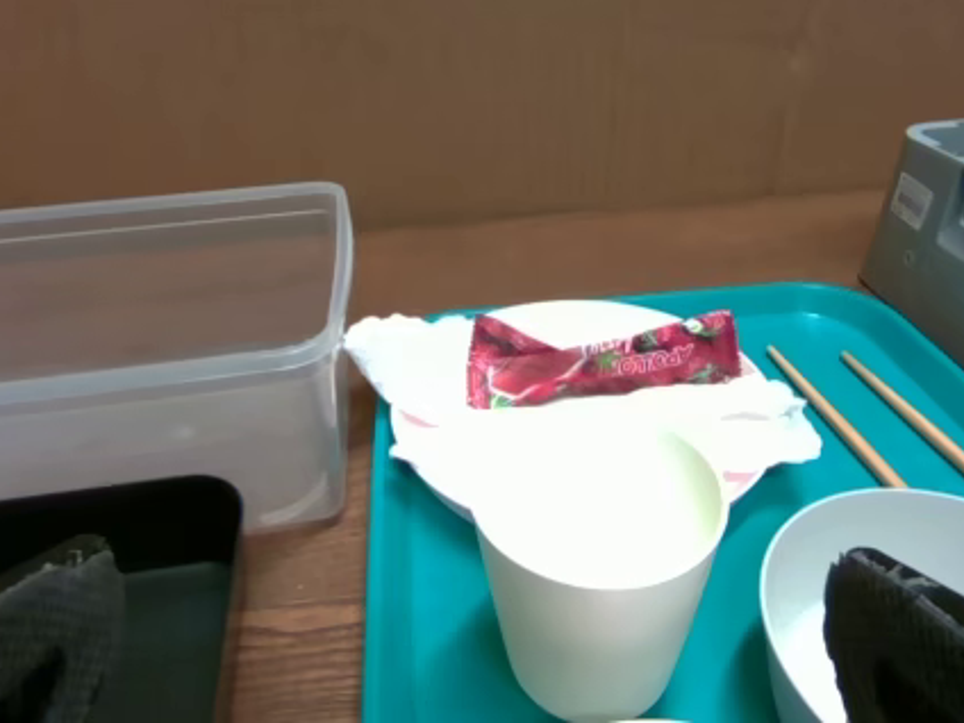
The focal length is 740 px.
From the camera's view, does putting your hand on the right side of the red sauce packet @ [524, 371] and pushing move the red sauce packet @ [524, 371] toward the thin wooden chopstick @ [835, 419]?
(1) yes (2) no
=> 2
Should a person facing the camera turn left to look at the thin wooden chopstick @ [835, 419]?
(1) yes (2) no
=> 1
